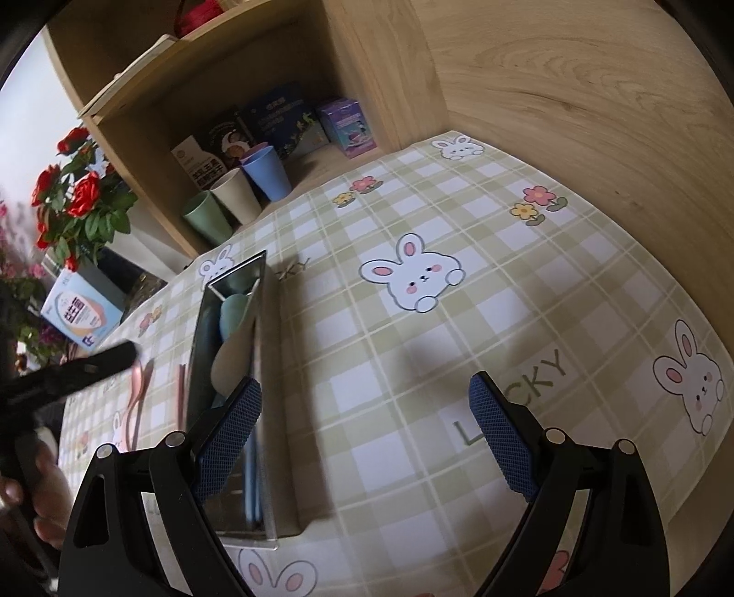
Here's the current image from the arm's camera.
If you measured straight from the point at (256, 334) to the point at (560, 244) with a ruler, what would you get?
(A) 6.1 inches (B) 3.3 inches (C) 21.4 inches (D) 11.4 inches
(D)
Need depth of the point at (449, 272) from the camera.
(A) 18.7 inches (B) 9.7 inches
(B)
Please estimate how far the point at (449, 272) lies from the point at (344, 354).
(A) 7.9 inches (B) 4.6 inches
(B)
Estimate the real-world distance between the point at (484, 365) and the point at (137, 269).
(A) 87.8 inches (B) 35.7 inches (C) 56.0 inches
(B)
